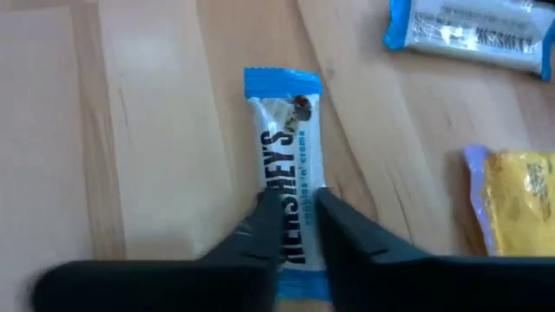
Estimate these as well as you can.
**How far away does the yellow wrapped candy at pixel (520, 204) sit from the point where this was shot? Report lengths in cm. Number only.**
8.6

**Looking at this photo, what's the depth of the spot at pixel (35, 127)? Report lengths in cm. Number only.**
8.7

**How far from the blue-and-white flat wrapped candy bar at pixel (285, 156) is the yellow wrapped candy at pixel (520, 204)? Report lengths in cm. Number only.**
7.4

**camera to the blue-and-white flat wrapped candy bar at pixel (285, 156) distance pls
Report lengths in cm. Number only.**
8.7

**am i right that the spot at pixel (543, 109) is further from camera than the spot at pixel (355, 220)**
Yes.

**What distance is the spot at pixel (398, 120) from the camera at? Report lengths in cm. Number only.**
9.8

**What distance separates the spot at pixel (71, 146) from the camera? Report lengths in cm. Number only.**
8.6

